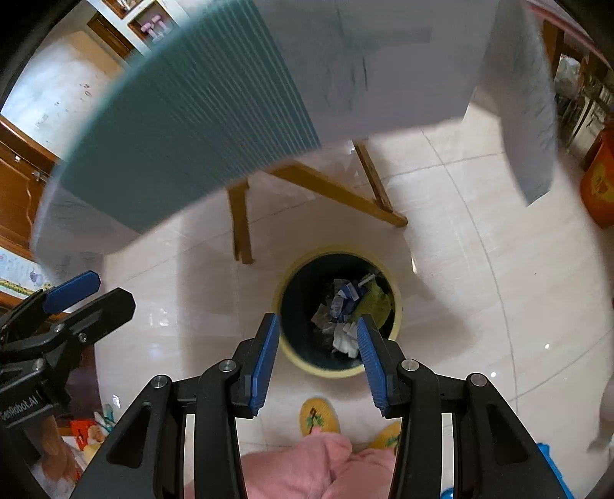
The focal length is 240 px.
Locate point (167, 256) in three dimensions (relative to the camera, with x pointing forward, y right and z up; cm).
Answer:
(93.2, -68.6, 2.5)

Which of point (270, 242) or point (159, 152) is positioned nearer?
point (159, 152)

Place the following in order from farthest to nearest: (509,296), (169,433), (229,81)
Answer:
(509,296), (229,81), (169,433)

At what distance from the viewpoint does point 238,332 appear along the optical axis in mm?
765

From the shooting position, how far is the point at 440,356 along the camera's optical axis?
1.904ft

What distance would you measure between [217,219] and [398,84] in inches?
35.06

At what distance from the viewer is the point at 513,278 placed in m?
0.567

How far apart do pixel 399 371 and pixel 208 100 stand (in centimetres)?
21.2

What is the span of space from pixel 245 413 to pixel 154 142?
0.687 feet

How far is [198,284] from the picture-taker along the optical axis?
0.851 metres

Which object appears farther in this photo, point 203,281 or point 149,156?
point 203,281

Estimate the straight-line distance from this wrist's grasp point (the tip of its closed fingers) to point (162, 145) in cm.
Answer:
19.5

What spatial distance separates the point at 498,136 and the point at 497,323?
78.1 centimetres

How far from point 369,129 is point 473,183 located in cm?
70.4

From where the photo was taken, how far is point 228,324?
0.781 meters

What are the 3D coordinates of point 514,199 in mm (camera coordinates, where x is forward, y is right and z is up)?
(618, 723, 228)

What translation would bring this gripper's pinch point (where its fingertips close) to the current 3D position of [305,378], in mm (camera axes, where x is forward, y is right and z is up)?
(548, -36, -330)

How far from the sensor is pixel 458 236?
0.649 metres

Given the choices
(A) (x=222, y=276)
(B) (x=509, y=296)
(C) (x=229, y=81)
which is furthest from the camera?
(A) (x=222, y=276)

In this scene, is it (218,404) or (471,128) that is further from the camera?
(471,128)

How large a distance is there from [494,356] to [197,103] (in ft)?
2.816

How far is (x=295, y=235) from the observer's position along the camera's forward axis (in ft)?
2.588

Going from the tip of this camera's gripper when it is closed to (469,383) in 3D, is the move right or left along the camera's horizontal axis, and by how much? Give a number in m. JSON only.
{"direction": "right", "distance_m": 0.055}

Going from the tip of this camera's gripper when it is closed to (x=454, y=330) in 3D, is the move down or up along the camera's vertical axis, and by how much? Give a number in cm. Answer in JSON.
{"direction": "down", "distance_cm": 16.5}

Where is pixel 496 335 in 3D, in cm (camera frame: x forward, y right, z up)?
(54.5, 55.2, -22.6)

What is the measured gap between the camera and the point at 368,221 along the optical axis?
2.412 feet

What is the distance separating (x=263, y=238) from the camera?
0.818 meters
